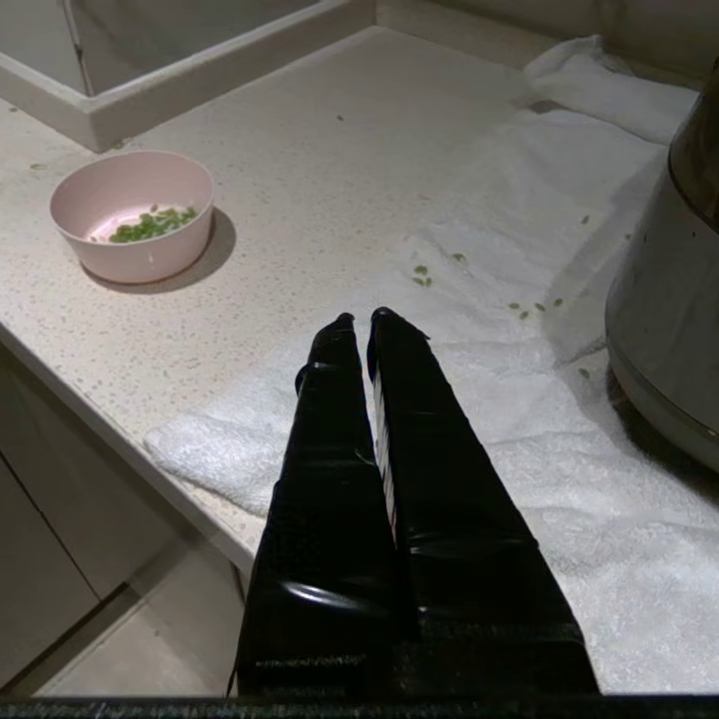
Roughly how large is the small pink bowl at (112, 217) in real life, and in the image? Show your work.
Physical size ≈ 12.0 cm
Opposite edges: (52, 217), (212, 217)
Size in pixels = 212 − 52 = 160 px
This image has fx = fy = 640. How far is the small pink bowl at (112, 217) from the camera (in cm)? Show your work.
Distance = focal length × physical size / size in pixels = 640 × 12.0 / 160 = 48.0 cm
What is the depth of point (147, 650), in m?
1.104
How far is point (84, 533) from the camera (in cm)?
93.4
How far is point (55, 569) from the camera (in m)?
0.931
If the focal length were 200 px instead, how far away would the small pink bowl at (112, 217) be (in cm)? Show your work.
Distance = focal length × physical size / size in pixels = 200 × 12.0 / 160 = 15.0 cm
